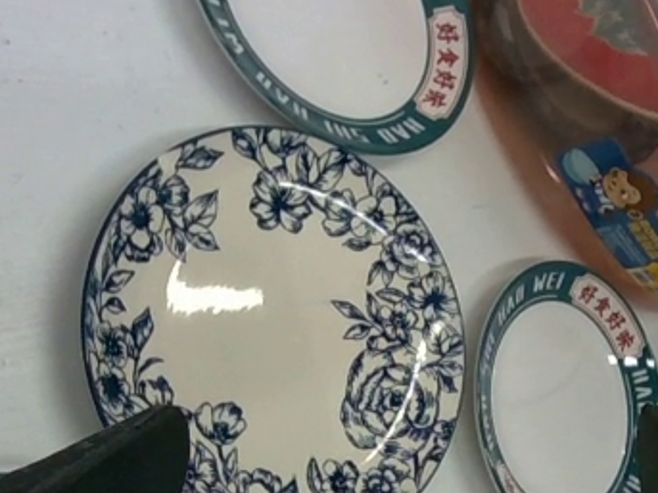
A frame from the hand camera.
What is the projected distance from the fingertips to the plate seen at 269,290 along the approach direction? Use centimetres. 18.2 cm
Estimate the left/right move needed to align the gripper with the plate seen at 269,290. Use centimetres. 8.1 cm left
